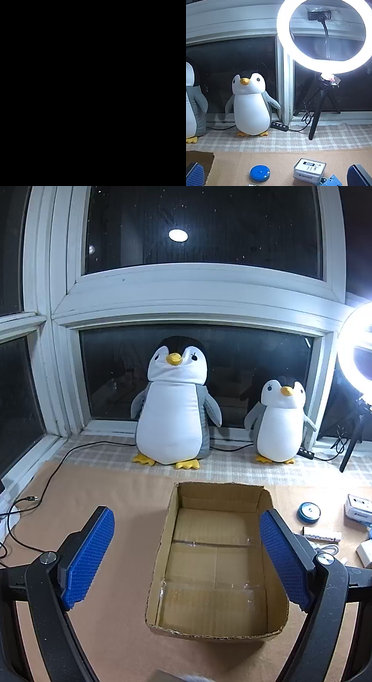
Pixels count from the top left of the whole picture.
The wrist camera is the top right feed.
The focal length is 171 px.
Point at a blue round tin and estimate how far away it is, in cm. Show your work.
Location: (260, 172)
Opposite edges: (249, 173), (270, 173)
Size in pixels = 270 − 249 = 21 px
Physical size ≈ 5.1 cm
Distance = focal length × physical size ÷ size in pixels = 171 × 5.1 ÷ 21 = 41.5 cm
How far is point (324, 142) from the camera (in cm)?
52.4
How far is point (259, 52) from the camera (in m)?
0.56
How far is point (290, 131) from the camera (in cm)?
59.2
